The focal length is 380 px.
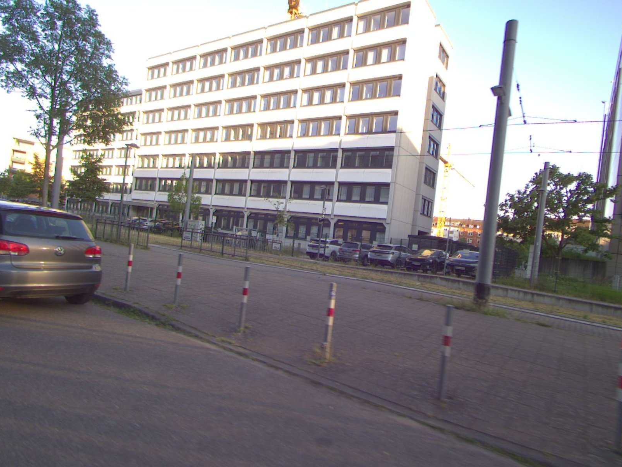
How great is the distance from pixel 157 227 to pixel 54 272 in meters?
31.4

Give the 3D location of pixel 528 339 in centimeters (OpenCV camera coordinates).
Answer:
(375, 175, 638)

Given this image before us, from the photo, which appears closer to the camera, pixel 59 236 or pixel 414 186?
pixel 59 236

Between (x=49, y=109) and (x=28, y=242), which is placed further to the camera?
(x=49, y=109)

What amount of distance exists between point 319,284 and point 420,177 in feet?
104

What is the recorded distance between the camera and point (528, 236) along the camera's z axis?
2436cm

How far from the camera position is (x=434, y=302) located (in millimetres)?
9005

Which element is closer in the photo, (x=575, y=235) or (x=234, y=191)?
(x=575, y=235)

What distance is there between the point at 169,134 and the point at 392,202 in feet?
117

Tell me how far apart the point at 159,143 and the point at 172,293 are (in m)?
54.5

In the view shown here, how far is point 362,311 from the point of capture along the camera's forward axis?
734cm

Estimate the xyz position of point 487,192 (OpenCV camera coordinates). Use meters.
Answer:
(4.00, -0.88, 8.53)

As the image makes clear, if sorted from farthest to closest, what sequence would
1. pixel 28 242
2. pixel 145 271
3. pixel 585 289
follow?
pixel 585 289, pixel 145 271, pixel 28 242

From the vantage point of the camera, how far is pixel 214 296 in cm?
755

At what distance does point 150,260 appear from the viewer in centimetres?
1230

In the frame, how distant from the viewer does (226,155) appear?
157 ft

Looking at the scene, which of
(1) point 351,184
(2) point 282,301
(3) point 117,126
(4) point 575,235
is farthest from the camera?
(1) point 351,184

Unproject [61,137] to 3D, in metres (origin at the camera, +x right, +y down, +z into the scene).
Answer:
(-6.47, -2.40, 10.39)

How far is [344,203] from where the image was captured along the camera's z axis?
3713cm

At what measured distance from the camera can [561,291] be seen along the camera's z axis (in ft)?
57.7

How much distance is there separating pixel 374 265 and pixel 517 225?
8.22 m

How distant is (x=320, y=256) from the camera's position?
24.4 metres

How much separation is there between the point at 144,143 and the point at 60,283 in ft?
192
